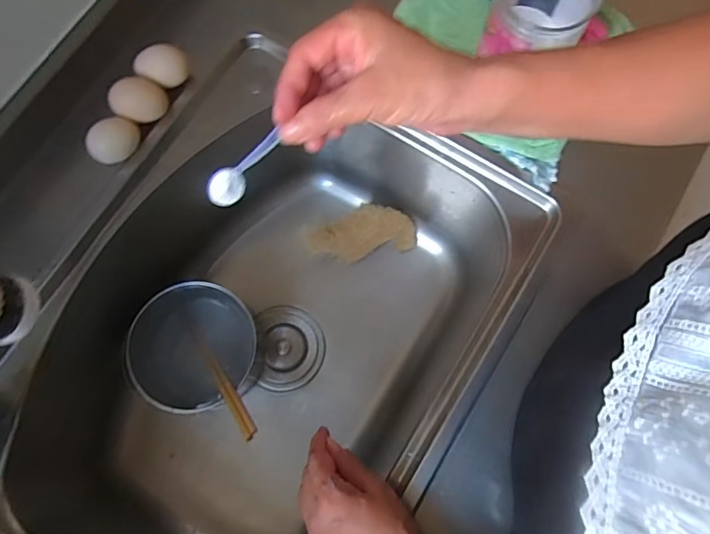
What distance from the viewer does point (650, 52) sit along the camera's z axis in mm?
288

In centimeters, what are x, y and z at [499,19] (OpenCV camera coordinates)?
(12.8, -21.9, 43.6)

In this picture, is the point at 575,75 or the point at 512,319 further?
the point at 512,319

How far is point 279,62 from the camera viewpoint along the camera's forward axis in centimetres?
53.4

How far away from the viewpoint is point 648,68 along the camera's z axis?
0.288m

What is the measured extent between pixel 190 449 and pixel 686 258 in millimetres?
597

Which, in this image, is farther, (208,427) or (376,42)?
(208,427)

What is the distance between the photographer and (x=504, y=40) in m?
0.435

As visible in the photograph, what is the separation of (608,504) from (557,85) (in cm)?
22.5

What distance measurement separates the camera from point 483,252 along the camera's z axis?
0.533 metres

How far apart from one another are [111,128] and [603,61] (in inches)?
16.91

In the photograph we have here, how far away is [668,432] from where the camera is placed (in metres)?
0.186

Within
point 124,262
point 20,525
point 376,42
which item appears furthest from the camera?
point 124,262

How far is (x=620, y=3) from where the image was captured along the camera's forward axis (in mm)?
701

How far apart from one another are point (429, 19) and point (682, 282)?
42.9cm

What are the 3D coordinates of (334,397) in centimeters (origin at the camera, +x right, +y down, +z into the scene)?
(-2.5, 16.6, 62.6)

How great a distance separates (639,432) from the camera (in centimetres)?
19.6

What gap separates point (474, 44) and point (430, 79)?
300mm

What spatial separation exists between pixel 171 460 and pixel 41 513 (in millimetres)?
157

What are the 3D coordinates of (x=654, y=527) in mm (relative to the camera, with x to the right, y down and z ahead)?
(106, 92, 175)

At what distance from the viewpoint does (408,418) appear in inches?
22.27

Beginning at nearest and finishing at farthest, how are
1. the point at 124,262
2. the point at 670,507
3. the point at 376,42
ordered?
the point at 670,507 → the point at 376,42 → the point at 124,262

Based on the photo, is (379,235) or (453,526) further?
(379,235)
